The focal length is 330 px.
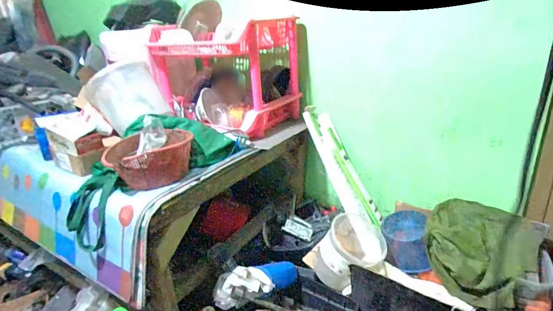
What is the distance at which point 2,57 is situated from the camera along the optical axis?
4.745 feet

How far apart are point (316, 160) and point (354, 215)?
0.29 meters

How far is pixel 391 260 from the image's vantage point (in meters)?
1.01

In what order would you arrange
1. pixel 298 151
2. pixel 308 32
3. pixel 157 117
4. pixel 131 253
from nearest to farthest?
pixel 131 253 → pixel 157 117 → pixel 308 32 → pixel 298 151

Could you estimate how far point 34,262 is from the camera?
1.08 m

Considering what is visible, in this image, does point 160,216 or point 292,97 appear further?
point 292,97

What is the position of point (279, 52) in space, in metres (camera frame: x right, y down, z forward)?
(0.011, -0.377, 1.205)

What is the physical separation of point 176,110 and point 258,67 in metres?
0.40

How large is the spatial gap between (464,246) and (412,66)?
1.862 ft

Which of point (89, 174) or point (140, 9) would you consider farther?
point (140, 9)

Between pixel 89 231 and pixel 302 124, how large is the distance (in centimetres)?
71.5

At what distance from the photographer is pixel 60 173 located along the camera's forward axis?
938mm

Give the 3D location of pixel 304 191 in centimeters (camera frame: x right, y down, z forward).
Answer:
(10.7, 14.0, 127.8)

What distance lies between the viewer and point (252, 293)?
86.2 centimetres

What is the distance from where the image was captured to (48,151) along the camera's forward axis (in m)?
0.95

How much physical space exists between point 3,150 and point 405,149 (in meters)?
1.32

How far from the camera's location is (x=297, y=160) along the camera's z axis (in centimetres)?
125.2

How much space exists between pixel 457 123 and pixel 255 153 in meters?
0.65

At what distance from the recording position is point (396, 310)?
33.92 inches

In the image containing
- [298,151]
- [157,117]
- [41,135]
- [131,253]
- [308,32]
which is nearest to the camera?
[131,253]

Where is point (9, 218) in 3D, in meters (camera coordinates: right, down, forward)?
(-0.774, 0.182, 0.952)

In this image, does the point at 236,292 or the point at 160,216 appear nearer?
the point at 160,216

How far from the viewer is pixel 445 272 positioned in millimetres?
866
